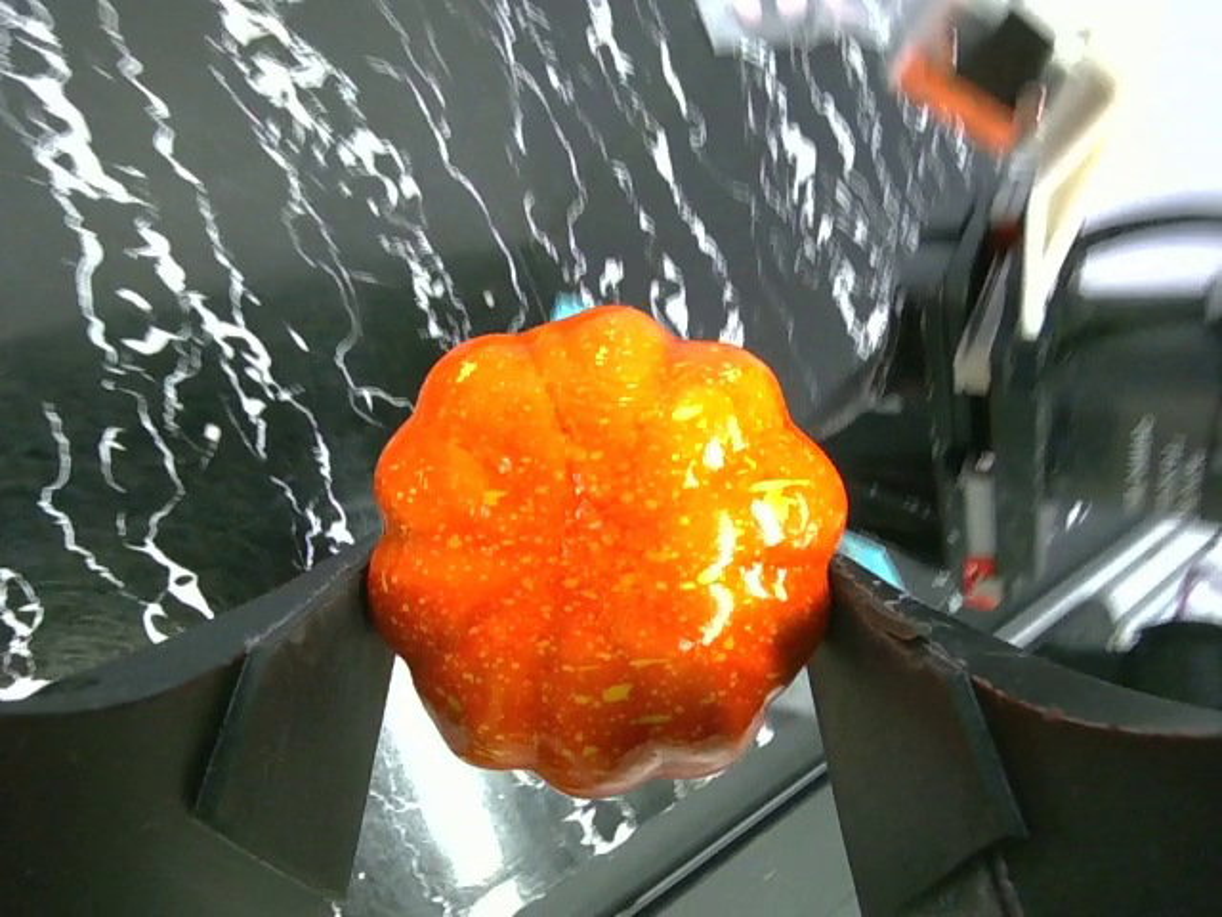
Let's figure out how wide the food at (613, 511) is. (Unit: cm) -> About 7 centimeters
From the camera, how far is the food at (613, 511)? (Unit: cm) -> About 10 centimeters
